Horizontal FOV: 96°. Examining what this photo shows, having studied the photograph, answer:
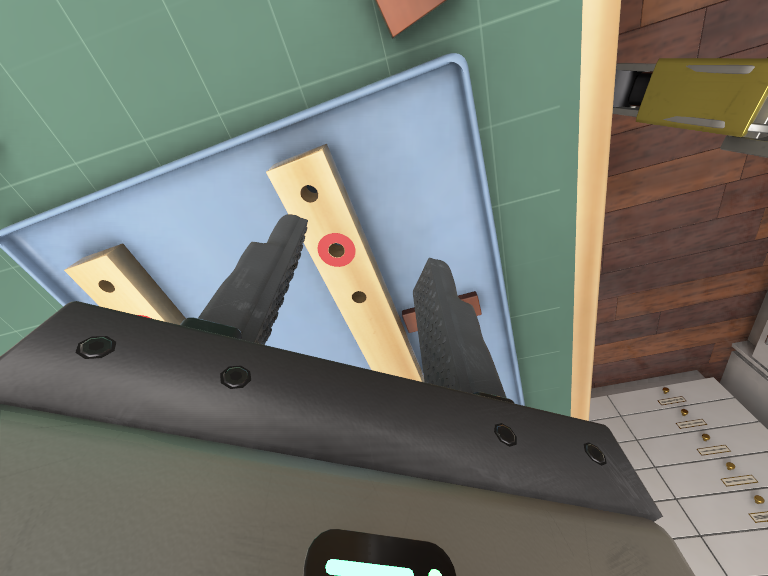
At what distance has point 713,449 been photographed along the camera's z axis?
4.077 feet

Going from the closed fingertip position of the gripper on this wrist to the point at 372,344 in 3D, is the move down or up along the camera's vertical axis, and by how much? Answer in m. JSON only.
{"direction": "down", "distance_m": 0.058}

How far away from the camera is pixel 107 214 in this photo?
231 millimetres

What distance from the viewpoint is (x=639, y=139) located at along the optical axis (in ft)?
3.331

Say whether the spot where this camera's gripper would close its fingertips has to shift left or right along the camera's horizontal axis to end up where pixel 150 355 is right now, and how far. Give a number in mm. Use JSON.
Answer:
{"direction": "left", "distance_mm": 28}

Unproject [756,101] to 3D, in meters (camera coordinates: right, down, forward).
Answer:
(0.368, -0.184, 0.341)

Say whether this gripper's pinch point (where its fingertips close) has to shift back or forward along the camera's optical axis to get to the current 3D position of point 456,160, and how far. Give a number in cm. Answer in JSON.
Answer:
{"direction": "forward", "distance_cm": 6.1}

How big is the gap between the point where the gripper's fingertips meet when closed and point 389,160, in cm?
9.0

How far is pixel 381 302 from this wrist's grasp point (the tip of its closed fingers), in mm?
101

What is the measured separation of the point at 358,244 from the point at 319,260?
1.15 inches

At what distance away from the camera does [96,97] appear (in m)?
0.197

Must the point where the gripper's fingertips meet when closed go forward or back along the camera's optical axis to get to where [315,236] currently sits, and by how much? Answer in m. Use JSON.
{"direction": "forward", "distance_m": 0.069}

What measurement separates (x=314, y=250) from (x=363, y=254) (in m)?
0.032

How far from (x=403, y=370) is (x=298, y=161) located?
181mm

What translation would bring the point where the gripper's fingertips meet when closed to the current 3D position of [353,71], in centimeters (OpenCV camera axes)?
(-0.8, -10.6, 3.9)

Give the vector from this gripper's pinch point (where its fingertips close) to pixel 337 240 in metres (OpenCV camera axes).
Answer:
(-0.021, -0.017, 0.071)

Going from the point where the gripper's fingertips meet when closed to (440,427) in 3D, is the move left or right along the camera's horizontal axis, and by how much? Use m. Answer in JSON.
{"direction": "right", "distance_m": 0.019}

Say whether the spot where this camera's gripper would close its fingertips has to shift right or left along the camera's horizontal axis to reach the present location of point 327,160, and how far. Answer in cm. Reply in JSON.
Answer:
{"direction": "left", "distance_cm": 2.3}

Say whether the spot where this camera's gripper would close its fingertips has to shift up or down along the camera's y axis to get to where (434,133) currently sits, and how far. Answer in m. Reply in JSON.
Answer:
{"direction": "up", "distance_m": 0.078}

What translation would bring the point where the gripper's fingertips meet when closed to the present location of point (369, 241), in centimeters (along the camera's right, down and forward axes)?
(-0.1, -1.9, 9.1)
